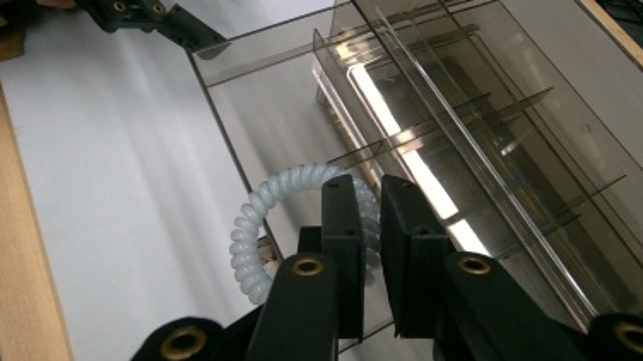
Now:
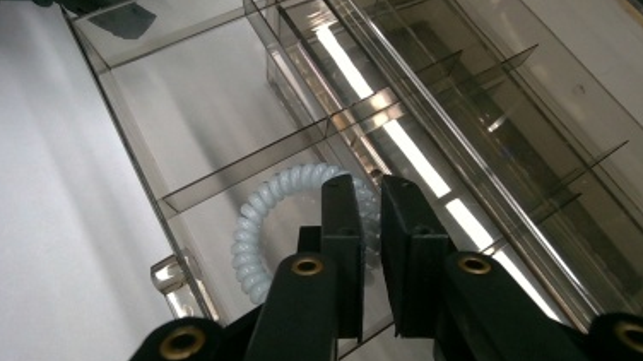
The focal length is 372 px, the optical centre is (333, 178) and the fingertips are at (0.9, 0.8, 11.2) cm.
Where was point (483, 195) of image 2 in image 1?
[502, 210]
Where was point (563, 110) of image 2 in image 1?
[571, 144]
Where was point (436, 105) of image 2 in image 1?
[466, 131]
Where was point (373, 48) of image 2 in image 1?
[415, 79]
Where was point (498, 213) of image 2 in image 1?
[514, 224]
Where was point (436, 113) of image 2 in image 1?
[466, 138]
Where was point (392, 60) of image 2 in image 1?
[432, 93]
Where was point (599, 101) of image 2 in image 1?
[602, 140]
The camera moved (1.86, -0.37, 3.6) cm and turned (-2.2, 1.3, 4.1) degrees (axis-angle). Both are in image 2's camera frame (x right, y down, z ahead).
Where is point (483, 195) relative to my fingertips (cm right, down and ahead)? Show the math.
Match in image 1: (502, 210)
Lens distortion: small, but the parallax is too slight for a reliable depth
Depth by eye ≈ 11.6 cm
Right of the camera = (x − centre x) × depth / focal length = (483 − 333) × 11.6 / 372 = 4.7 cm
Down from the camera = (y − centre y) × depth / focal length = (195 − 178) × 11.6 / 372 = 0.5 cm
From the fingertips = (right, down, depth) − fingertips = (4.7, 0.5, 11.6) − (0.9, 0.8, 11.2) = (3.8, -0.3, 0.4) cm
Would closing now pinch that exact spot? maybe
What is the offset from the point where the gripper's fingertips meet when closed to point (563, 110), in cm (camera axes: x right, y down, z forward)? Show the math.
Match in image 1: (571, 144)
Lens distortion: small
Without the rotation = (571, 144) rotated by (2.2, -1.3, -4.1) degrees = (557, 114)
Shift in x = 557 − 563 = -6 px, too small to triangulate
Depth by eye ≈ 21.3 cm
Right of the camera ≈ 13.3 cm
Down from the camera ≈ -4.0 cm
From the fingertips = (right, down, depth) − fingertips = (13.3, -4.0, 21.3) − (0.9, 0.8, 11.2) = (12.4, -4.8, 10.1) cm
Would closing now pinch that exact spot? no
